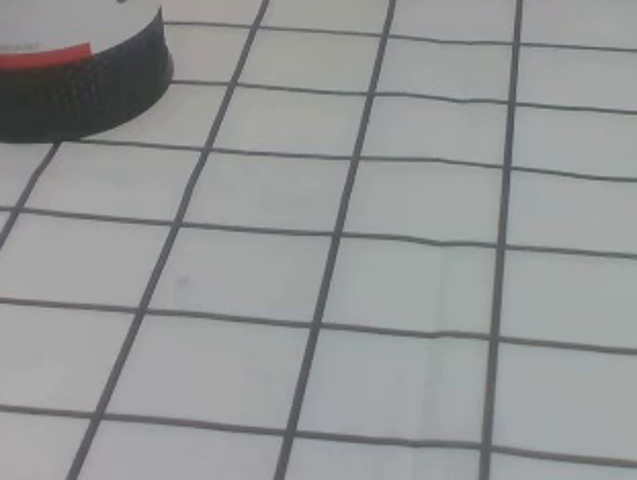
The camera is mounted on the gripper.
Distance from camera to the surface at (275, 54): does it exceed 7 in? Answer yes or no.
Yes
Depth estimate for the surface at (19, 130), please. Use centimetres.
Around 39.8 cm.
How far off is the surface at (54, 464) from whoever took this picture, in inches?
The camera is 11.6 in from the surface at (54, 464).
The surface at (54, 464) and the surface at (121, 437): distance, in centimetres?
I get 1.7 cm.
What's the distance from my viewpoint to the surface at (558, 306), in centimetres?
Its depth is about 33.2 cm.
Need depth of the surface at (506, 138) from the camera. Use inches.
Close to 15.6 in.
